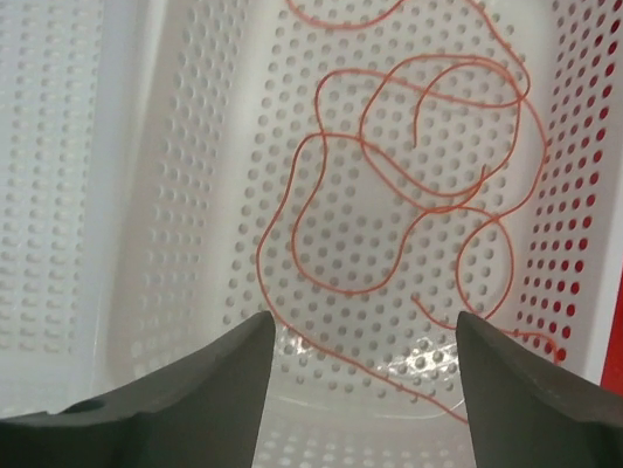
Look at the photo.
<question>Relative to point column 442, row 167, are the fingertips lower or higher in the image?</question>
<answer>In the image, the fingertips appear lower than point column 442, row 167.</answer>
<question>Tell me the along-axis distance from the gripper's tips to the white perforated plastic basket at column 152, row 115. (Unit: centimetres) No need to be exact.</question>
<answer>The white perforated plastic basket at column 152, row 115: 11 cm.</answer>
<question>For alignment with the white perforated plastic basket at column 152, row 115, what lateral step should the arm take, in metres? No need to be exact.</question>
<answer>About 0.10 m left.</answer>
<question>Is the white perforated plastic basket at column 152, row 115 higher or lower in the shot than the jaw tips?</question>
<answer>In the shot, the white perforated plastic basket at column 152, row 115 appears higher than the jaw tips.</answer>
